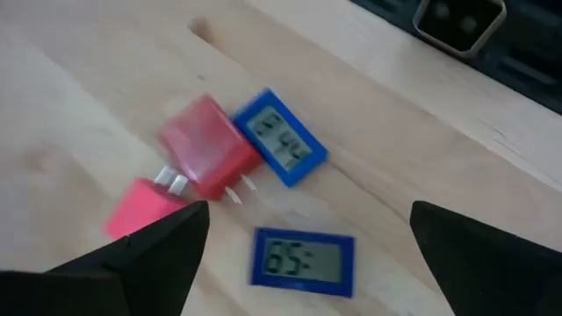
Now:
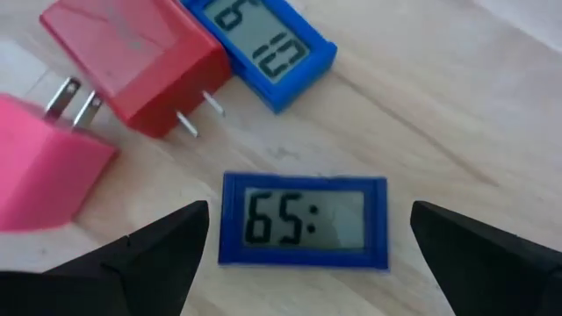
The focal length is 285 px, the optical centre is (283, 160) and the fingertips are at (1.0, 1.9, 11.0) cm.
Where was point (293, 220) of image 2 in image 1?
[295, 260]
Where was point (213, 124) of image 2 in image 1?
[250, 194]
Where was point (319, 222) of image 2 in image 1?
[311, 262]
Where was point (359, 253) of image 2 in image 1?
[335, 284]
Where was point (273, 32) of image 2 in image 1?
[288, 138]
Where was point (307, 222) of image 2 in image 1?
[303, 262]
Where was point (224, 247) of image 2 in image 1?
[252, 274]
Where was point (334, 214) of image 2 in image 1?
[320, 258]
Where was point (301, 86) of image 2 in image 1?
[305, 171]
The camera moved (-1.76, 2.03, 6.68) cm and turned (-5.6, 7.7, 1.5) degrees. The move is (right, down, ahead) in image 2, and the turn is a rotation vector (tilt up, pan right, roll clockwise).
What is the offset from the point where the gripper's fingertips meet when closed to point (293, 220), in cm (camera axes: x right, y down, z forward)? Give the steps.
In image 1: (295, 260)
Lens distortion: small
Without the rotation = (295, 260) rotated by (5.6, -7.7, -1.5) degrees = (259, 230)
Parallax in x = 259 - 293 = -34 px
Pixels from centre = 259 - 283 = -24 px
Depth = (focal length * move right - pixels from centre * move ahead) / parallax = (285 * (-1.76) - (-24) * 6.68) / (-34) = (-501.6 - (-160.32)) / (-34) = -341.28 / (-34) = 10.0 cm
Right of the camera = (x - centre x) * depth / focal length = (293 - 283) * 10.0 / 285 = 0.4 cm
Down from the camera = (y - centre y) * depth / focal length = (220 - 160) * 10.0 / 285 = 2.1 cm
Offset = (right, down, depth) - fingertips = (0.4, 2.1, 10.0) - (1.0, 1.9, 11.0) = (-0.6, 0.2, -1.0) cm
Between the fingers? yes
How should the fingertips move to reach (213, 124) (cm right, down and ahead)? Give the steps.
In image 1: (250, 194)
Lens distortion: small
Without the rotation = (250, 194) rotated by (5.6, -7.7, -1.5) degrees = (211, 168)
Parallax in y = 168 - 124 = 44 px
Pixels from centre = 168 - 160 = 8 px
Depth = (focal length * move down - pixels from centre * move ahead) / parallax = (285 * 2.03 - 8 * 6.68) / 44 = (578.55 - 53.44) / 44 = 525.11 / 44 = 11.9 cm
Right of the camera = (x - centre x) * depth / focal length = (213 - 283) * 11.9 / 285 = -2.9 cm
Down from the camera = (y - centre y) * depth / focal length = (124 - 160) * 11.9 / 285 = -1.5 cm
Offset = (right, down, depth) - fingertips = (-2.9, -1.5, 11.9) - (1.0, 1.9, 11.0) = (-3.9, -3.4, 0.9) cm
Between the fingers? no
